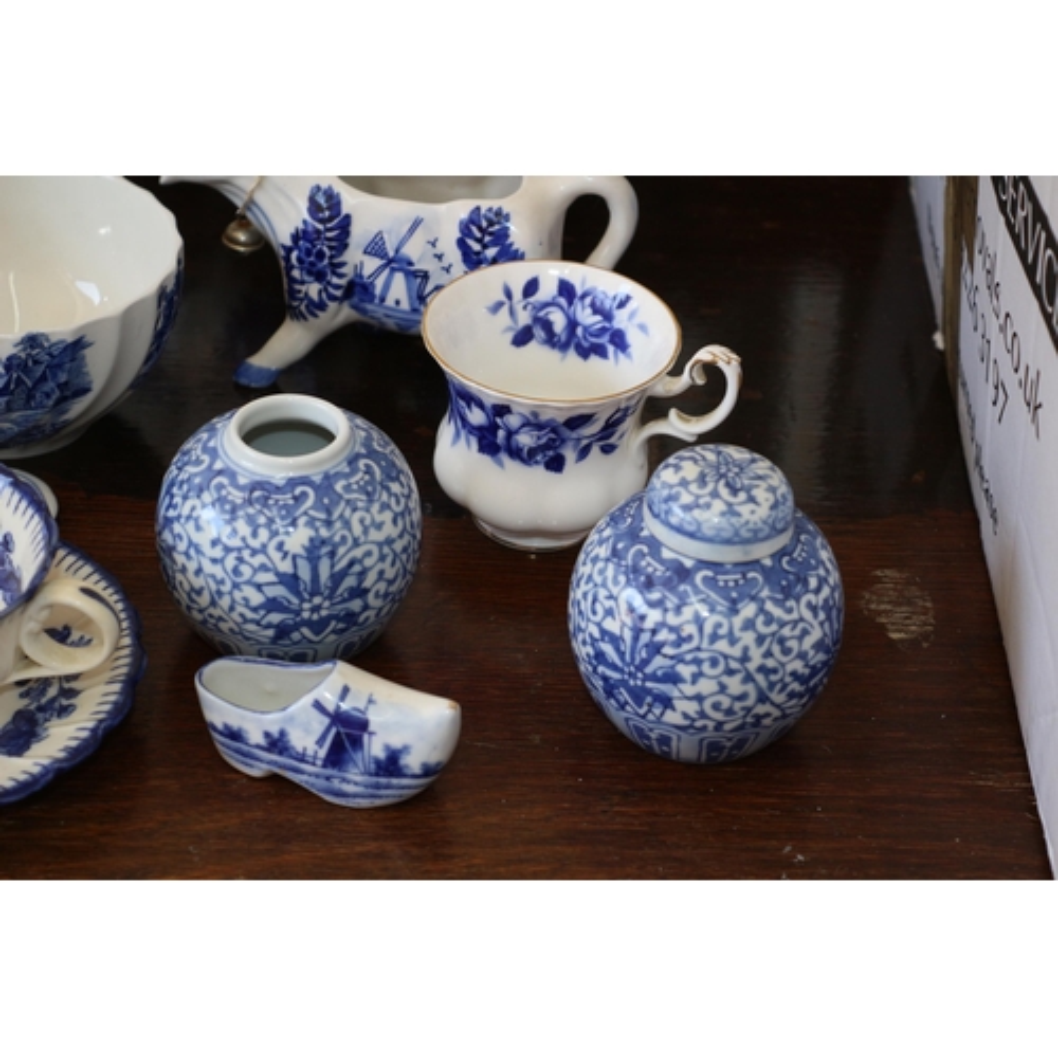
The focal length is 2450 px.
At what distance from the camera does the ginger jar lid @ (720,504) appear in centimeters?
73.8

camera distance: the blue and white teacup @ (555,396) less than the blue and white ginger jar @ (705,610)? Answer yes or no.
No

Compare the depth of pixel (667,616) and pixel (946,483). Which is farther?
pixel (946,483)

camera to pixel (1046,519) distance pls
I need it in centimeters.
78.6

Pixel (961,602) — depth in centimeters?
84.6

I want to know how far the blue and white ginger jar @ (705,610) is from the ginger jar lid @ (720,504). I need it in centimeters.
3.2

